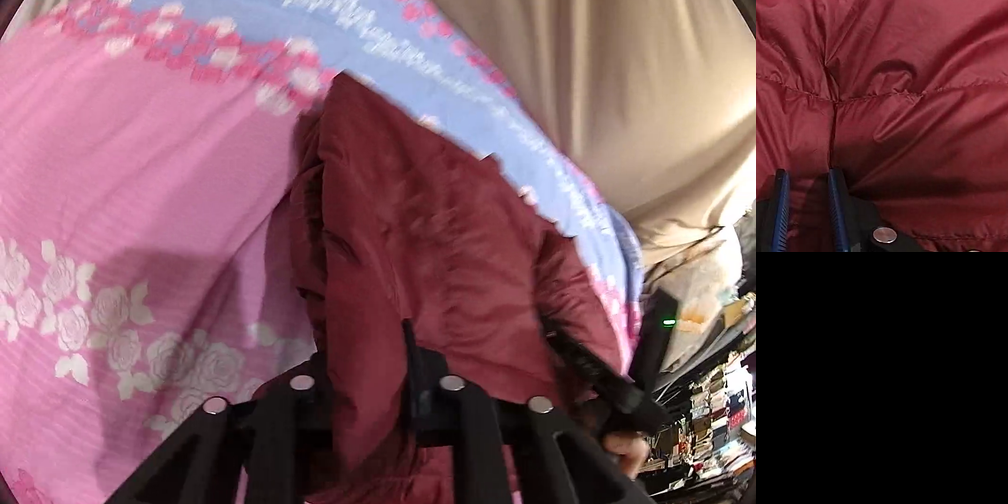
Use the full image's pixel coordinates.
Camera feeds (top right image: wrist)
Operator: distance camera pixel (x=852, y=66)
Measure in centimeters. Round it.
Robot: 13 centimetres
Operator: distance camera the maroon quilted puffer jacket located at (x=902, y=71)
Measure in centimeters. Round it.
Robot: 12 centimetres
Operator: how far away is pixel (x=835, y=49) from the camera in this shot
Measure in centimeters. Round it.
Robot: 14 centimetres
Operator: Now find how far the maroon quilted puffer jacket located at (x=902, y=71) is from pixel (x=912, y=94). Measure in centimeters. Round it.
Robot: 1 centimetre
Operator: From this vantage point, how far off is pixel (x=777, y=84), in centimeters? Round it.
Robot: 12 centimetres
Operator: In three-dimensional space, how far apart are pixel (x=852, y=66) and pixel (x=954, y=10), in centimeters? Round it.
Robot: 5 centimetres
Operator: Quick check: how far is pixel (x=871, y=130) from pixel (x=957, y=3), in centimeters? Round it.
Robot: 7 centimetres
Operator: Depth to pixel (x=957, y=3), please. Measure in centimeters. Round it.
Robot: 12 centimetres
